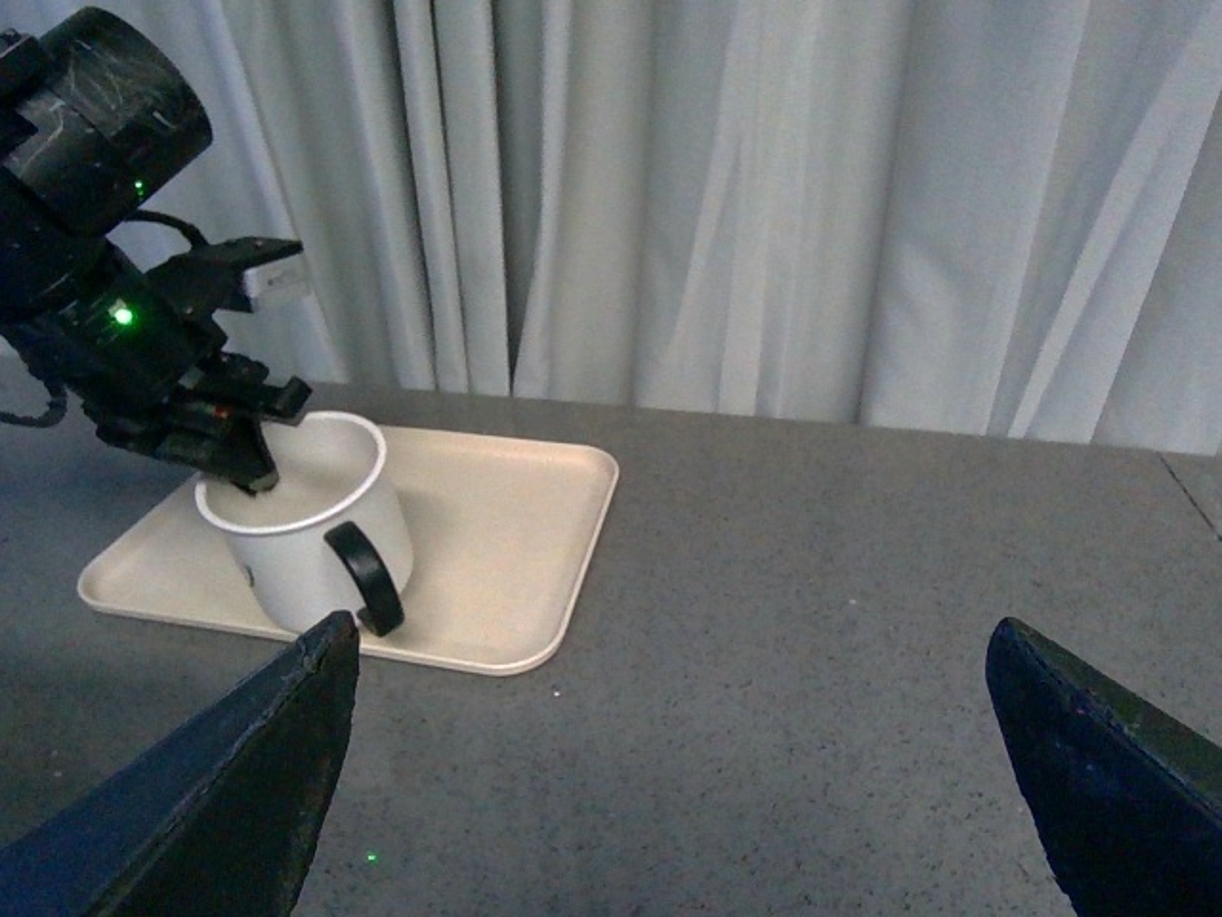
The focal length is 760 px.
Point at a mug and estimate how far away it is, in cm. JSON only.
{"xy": [319, 543], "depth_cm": 38.1}
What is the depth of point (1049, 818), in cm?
8.7
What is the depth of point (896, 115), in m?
0.50
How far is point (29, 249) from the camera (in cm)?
28.8
